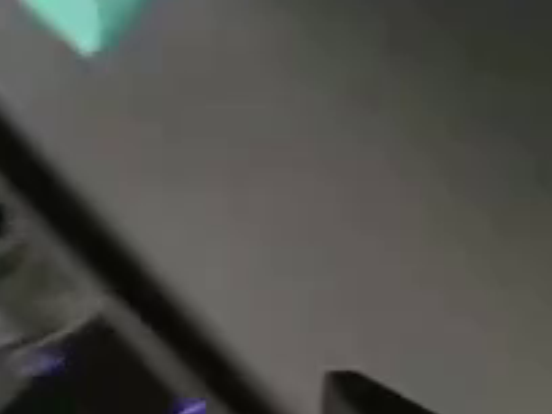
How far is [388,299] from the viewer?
0.380m

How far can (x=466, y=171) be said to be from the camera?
305 millimetres

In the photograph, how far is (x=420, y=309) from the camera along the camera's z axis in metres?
0.372

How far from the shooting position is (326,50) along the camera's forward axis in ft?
1.003

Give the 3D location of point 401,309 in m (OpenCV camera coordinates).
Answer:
(0.051, 0.044, 0.381)

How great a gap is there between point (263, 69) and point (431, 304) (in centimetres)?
11.6

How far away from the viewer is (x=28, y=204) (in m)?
0.518

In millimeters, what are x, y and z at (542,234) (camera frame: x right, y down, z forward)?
(84, 9, 301)

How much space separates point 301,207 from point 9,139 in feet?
0.732

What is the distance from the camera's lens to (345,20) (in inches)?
11.48

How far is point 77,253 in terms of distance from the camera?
0.520 meters

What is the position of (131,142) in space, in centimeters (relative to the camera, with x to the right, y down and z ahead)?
(-7.2, -3.2, 42.8)

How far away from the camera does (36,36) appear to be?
1.375ft

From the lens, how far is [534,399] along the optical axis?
1.189 feet

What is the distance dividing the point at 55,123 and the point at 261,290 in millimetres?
143

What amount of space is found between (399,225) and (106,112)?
0.161 meters
